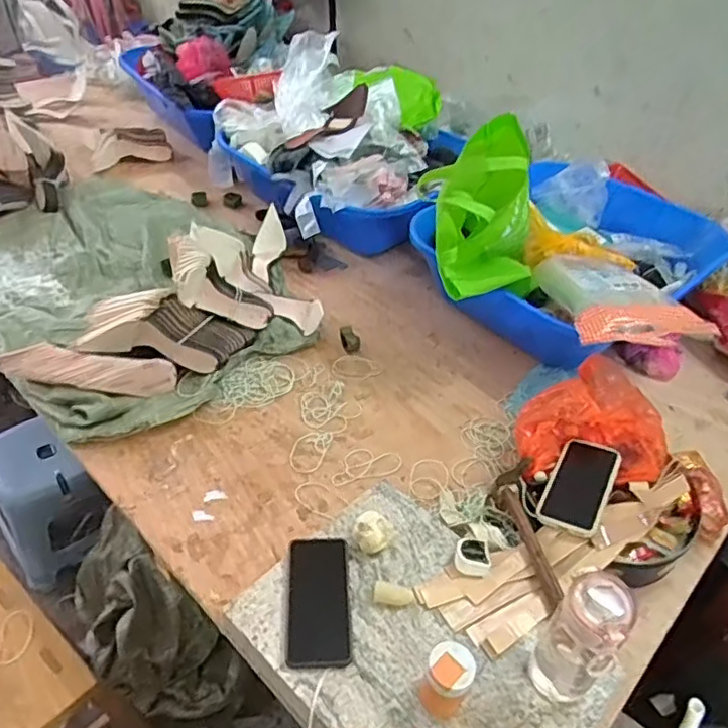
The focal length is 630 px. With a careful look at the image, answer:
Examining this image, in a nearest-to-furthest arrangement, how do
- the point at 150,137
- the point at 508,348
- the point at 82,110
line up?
the point at 508,348 → the point at 150,137 → the point at 82,110

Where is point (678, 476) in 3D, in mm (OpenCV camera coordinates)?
(468, 168, 936)

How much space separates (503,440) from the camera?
108.4 cm

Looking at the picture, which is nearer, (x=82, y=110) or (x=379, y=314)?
(x=379, y=314)

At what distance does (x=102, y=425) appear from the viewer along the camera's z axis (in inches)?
39.77

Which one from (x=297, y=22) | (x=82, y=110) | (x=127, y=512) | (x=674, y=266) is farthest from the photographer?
(x=297, y=22)

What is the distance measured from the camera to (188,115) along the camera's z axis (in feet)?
5.51

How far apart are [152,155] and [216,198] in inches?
11.82

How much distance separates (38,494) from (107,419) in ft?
1.96

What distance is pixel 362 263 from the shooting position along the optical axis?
4.870 ft

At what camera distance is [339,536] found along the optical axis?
86.3cm

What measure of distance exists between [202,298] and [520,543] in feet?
2.29

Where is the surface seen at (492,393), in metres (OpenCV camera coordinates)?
(0.242, 0.056, 1.180)

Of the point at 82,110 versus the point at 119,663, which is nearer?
the point at 119,663

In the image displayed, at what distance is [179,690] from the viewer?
1344 millimetres

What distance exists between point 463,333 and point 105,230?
2.829 ft

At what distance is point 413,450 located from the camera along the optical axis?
108.0cm

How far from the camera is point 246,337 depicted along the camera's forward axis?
1.20 meters

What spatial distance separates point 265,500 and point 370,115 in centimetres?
98.9

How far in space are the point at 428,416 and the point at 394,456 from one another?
117 millimetres

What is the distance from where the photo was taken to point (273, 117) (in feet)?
4.90

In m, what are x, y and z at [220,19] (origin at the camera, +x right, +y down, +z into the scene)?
(-0.449, -1.077, 1.963)

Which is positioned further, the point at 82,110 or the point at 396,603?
the point at 82,110
